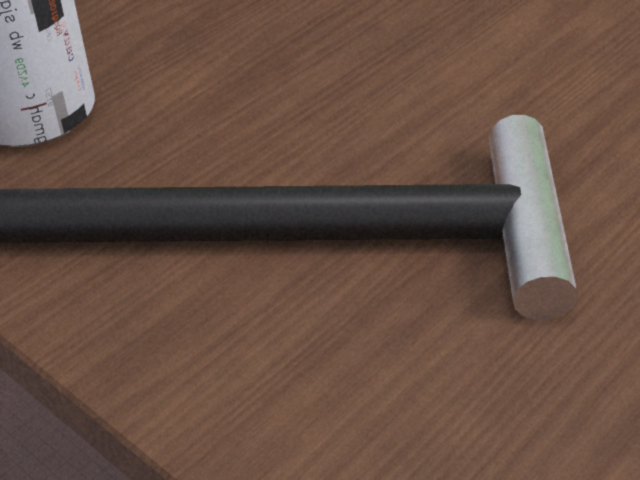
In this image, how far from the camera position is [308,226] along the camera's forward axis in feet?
1.568

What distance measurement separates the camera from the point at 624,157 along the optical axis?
53.1 cm

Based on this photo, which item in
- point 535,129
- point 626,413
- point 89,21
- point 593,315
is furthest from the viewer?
point 89,21

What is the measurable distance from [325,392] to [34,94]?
219 millimetres

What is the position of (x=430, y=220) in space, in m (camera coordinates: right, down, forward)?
(0.049, -0.009, 0.474)

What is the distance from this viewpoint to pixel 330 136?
1.807 feet

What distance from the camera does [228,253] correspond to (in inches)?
19.28

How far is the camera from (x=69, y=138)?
55.7 cm

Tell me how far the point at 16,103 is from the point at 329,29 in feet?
0.632

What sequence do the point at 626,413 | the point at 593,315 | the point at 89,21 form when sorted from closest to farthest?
the point at 626,413, the point at 593,315, the point at 89,21

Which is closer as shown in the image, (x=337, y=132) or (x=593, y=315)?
(x=593, y=315)

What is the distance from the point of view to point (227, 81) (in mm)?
590

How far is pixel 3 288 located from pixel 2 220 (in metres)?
0.031

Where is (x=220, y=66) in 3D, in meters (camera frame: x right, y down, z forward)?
(-0.056, -0.098, 0.601)

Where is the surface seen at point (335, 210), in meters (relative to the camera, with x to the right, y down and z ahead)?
(0.007, -0.013, 0.475)

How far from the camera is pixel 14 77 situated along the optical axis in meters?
0.517

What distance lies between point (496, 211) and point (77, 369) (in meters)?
0.193

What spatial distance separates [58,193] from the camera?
485 millimetres

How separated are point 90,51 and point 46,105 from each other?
9.2 centimetres

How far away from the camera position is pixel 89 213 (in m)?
0.480

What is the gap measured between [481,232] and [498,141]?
5.6 cm

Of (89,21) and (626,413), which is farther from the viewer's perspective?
(89,21)
